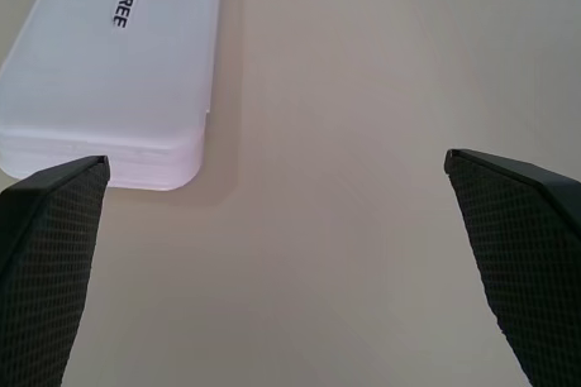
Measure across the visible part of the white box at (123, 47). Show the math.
Real span ≈ 7.4 cm
Opposite edges: (18, 37), (212, 56)
Apparent span = √((212 − 18)² + (56 − 37)²) = 195 px
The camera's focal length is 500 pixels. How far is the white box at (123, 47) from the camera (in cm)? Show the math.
Distance from the camera = focal length × real span / apparent span = 500 × 7.4 / 195 = 19.0 cm
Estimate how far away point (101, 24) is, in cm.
20.1
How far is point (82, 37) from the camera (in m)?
0.195
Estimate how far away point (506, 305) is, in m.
0.080
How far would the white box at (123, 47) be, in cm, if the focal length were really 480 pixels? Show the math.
Distance from the camera = focal length × real span / apparent span = 480 × 7.4 / 195 = 18.2 cm
